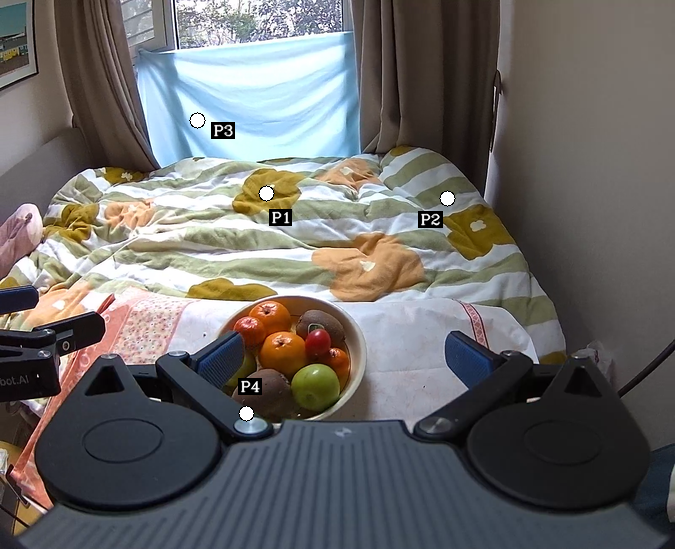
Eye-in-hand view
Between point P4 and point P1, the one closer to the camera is point P4.
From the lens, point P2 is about 101.6 centimetres away.
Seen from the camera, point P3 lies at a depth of 139.9 centimetres.
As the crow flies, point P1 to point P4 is 103.1 centimetres.
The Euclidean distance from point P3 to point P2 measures 128.3 centimetres.
